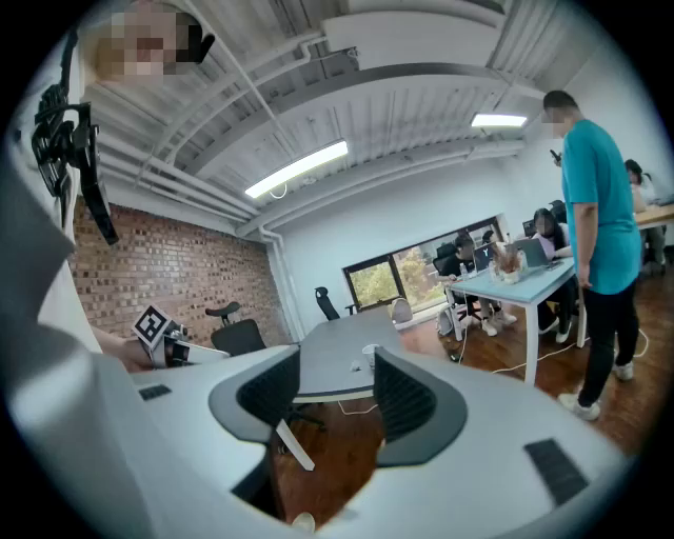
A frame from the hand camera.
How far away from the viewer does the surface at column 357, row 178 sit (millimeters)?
The depth is 2141 mm.
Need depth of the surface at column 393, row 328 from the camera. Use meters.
Maybe 0.987 m.
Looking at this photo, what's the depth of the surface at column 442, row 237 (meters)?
That's 2.703 m.
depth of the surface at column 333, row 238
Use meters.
About 2.904 m from the camera.
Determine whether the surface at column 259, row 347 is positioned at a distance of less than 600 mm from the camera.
No.
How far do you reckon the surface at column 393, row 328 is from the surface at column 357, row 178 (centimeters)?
They're about 206.6 cm apart.
